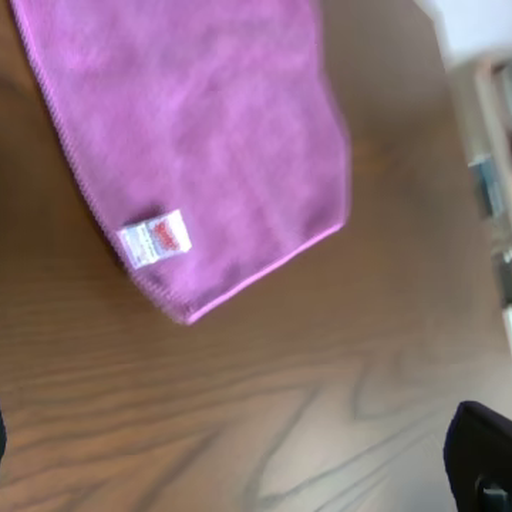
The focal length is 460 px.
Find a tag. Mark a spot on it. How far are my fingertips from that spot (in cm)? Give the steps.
Where the fingertips would meet: at (217, 420), depth ≈ 9.5 cm
Tag: at (155, 239), depth ≈ 24.3 cm
Forward = object depth − fingertip depth = 24.3 − 9.5 = 14.8 cm
Right of the fingertips ≈ -3.4 cm
Down from the fingertips ≈ -4.3 cm
Total distance = √(forward² + right² + down²) = √(14.8² + (-3.4)² + (-4.3)²) = 15.8 cm
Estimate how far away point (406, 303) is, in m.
0.491
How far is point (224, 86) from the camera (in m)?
0.320
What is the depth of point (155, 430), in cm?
23.1
